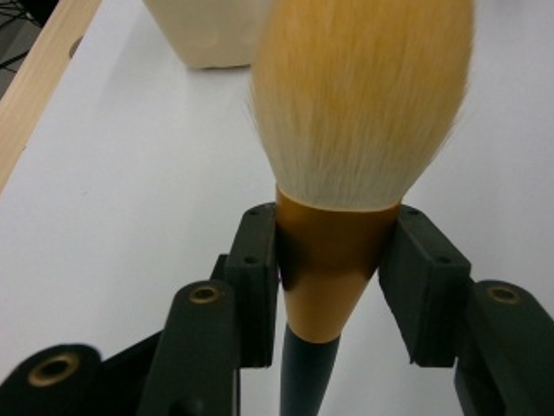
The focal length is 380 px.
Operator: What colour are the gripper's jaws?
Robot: Black or very dark grey
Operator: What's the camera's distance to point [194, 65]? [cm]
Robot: Point [194, 65] sits about 32.7 centimeters away.
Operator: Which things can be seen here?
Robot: There is a brush, a pair of gripper jaws, a pale cream object, a white surface and a wooden edge.
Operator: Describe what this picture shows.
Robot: A dark two-jawed gripper holds a fluffy brush upright over a white surface, with a pale object behind it.
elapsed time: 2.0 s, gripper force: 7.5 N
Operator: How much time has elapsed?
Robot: The elapsed time is 2.0 s.
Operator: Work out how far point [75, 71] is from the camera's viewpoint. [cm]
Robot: The depth is 38.8 centimeters.
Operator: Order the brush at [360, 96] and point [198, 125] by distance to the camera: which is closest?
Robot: The brush at [360, 96] is nearer the lens.
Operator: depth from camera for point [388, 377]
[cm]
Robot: I'd estimate 19.7 centimeters.
